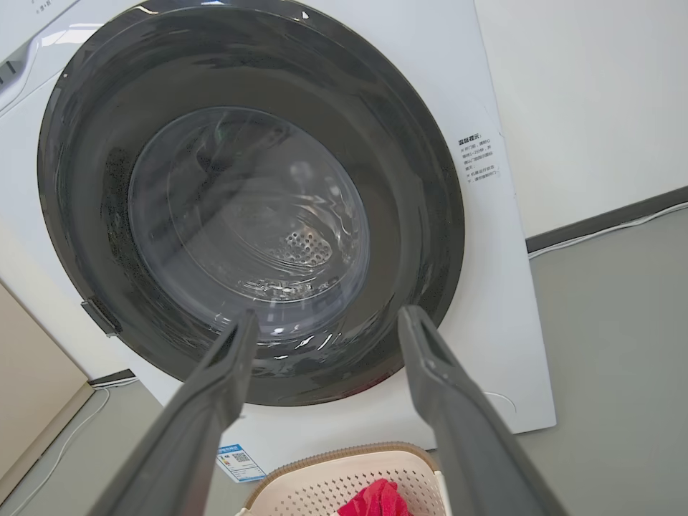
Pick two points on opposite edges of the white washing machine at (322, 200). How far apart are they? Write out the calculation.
Actual size ≈ 59.8 cm
Edges: (28, 252), (508, 168)
Apparent size = √((508 - 28)² + (252 - 168)²) = 487 px
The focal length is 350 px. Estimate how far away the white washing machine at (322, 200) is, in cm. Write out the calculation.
Distance from the camera = focal length · actual size / apparent size = 350 · 59.8 / 487 = 43.0 cm
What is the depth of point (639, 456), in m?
0.442
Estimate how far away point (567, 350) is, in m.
0.616
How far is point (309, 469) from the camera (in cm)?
50.6
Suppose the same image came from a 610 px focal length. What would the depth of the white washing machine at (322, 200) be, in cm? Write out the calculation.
Distance from the camera = focal length · actual size / apparent size = 610 · 59.8 / 487 = 74.9 cm
